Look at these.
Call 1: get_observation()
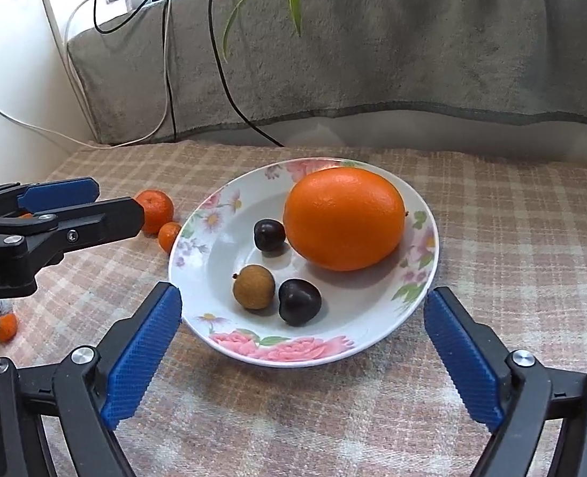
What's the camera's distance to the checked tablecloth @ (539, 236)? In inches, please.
8.2 inches
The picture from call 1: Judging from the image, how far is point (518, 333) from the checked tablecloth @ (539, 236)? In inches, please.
3.7 inches
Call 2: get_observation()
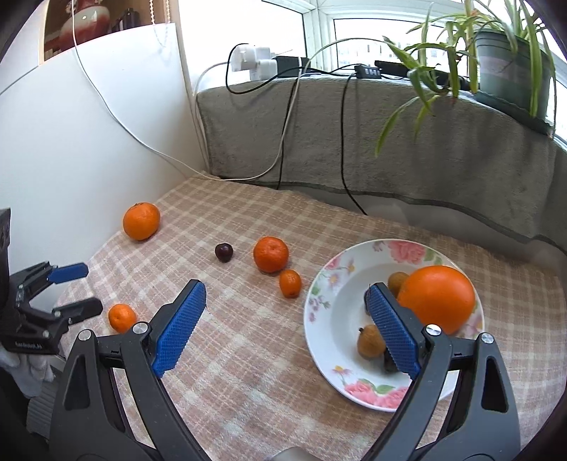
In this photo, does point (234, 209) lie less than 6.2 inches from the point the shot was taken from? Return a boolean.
False
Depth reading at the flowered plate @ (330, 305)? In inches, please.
7.5 inches
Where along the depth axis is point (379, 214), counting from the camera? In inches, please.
12.9 inches
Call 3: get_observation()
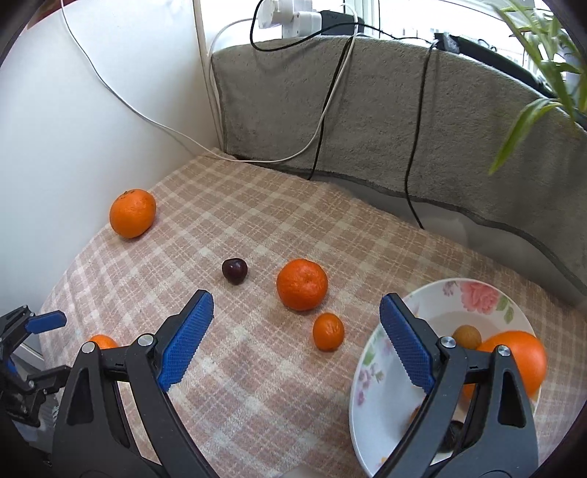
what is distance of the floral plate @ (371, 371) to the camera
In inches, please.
4.6 inches
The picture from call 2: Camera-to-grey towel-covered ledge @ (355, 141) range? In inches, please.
11.0 inches
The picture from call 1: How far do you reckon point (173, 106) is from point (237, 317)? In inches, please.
13.1 inches
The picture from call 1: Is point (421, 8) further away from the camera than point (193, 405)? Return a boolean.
True
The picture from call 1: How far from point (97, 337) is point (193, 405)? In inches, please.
4.1 inches
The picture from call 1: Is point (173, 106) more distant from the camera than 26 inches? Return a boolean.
False
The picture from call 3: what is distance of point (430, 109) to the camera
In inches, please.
6.6 inches
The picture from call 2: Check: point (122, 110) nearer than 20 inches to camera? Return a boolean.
True
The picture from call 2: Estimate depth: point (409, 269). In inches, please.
8.2 inches
